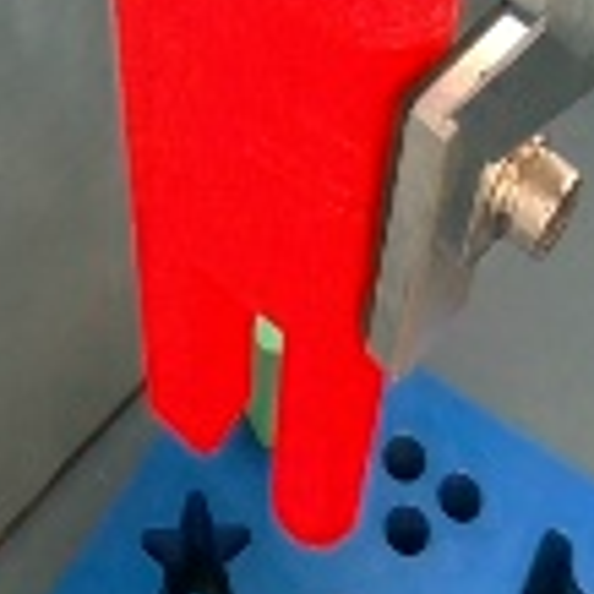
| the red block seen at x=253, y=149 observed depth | 13 cm |
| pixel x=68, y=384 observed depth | 42 cm |
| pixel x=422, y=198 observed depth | 12 cm |
